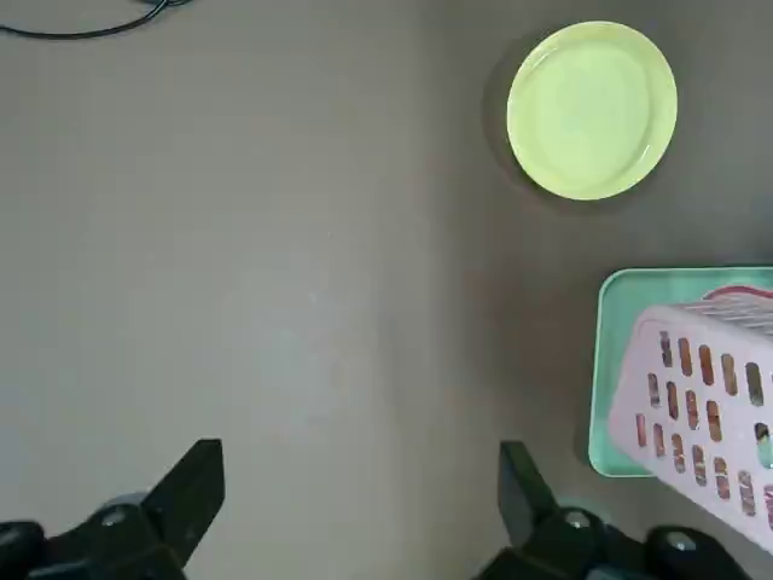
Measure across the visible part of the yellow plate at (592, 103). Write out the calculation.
Real size ≈ 18.6 cm
Opposite edges: (507, 111), (676, 111)
Size in the image = 676 - 507 = 169 px
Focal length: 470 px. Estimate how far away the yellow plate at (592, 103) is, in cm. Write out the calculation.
Distance = focal length × real size / size in the image = 470 × 18.6 / 169 = 51.7 cm
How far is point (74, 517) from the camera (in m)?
0.622
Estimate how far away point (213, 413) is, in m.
0.593
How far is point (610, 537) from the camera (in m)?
0.097
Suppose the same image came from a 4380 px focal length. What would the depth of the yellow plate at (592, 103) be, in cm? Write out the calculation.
Distance = focal length × real size / size in the image = 4380 × 18.6 / 169 = 482.1 cm
